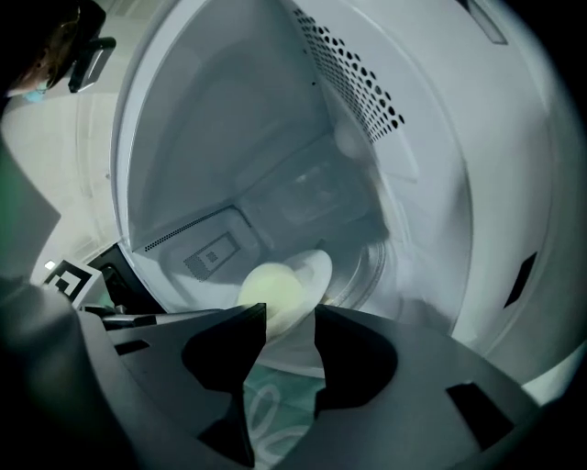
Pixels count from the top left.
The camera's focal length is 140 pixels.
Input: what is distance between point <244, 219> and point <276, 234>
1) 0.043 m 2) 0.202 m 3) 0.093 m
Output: 3)
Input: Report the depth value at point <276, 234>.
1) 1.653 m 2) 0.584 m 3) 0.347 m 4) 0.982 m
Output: 3)
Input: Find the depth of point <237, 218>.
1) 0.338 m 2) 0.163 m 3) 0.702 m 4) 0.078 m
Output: 1)
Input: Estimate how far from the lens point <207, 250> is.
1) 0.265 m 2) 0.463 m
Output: 1)
